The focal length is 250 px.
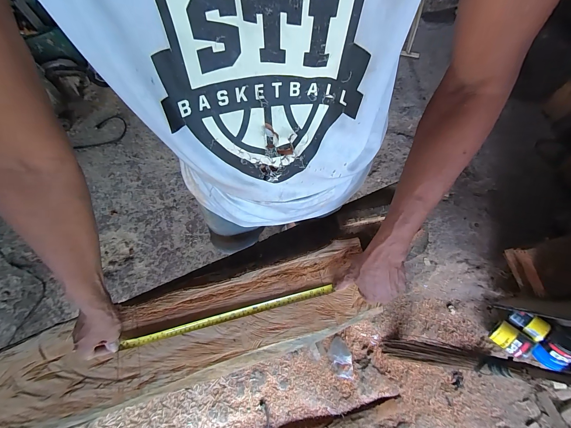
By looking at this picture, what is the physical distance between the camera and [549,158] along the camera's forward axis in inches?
52.88

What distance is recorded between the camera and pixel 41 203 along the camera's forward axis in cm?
30.0

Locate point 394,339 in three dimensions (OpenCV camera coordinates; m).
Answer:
(0.486, 0.561, 1.128)

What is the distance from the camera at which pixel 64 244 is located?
13.59 inches

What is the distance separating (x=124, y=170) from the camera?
148.4cm

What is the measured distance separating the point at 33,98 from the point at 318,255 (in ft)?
1.663

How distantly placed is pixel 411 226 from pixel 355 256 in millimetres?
201

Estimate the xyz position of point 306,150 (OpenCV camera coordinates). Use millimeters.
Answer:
(25, -76, 303)

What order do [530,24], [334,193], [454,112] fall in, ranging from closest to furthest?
[530,24], [454,112], [334,193]

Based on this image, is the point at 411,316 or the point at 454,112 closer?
the point at 454,112

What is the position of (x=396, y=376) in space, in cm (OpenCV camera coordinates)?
(48.5, 71.3, 110.8)

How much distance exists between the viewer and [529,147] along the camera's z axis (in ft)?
4.668

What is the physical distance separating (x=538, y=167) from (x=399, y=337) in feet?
3.892

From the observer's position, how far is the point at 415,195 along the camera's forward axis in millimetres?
378

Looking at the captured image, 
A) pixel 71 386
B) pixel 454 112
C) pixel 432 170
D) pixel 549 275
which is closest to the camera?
pixel 454 112

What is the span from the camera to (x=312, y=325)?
1.742ft

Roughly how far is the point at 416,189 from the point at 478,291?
120.0 cm

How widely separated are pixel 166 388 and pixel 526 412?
1403 mm

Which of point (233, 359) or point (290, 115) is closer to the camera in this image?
point (290, 115)

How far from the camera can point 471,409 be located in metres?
1.049

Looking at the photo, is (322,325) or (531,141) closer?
(322,325)

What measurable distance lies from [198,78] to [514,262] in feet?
4.739

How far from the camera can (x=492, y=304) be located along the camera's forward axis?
118.9 centimetres
